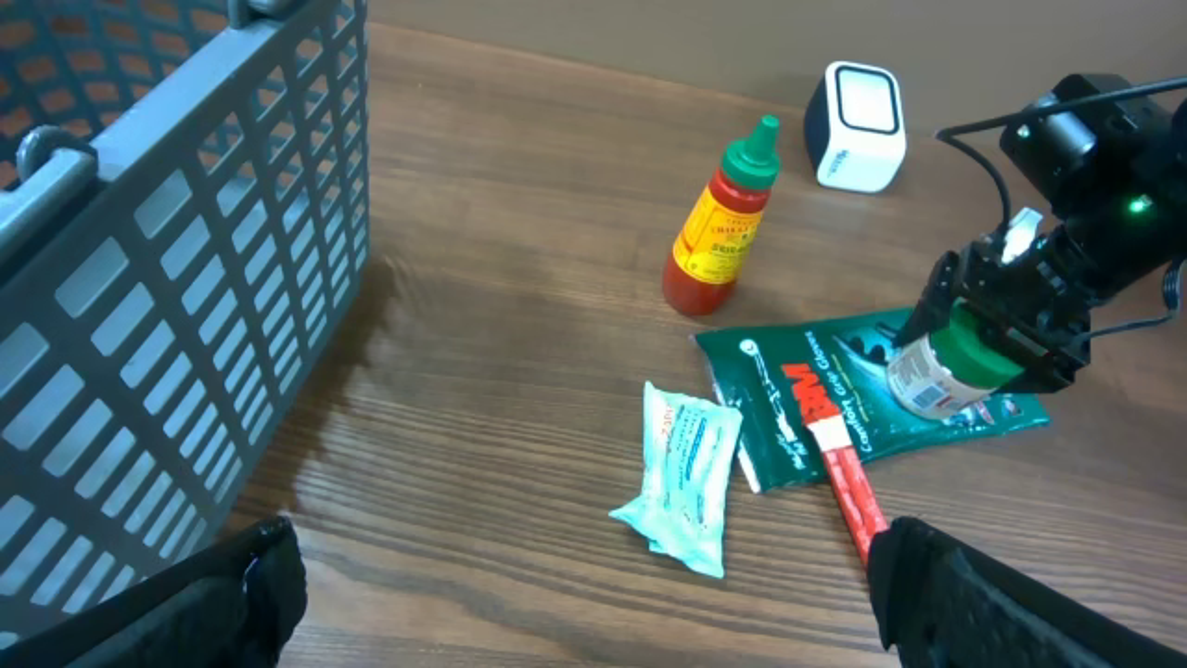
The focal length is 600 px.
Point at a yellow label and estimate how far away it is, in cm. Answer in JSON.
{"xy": [714, 240], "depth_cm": 46.2}
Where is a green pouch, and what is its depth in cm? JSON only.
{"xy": [842, 346], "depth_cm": 52.2}
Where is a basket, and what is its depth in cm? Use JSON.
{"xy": [182, 104], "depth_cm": 18.7}
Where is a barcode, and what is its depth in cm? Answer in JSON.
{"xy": [924, 399], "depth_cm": 48.0}
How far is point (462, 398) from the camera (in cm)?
44.5
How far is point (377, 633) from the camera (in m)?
0.35
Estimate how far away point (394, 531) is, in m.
0.38
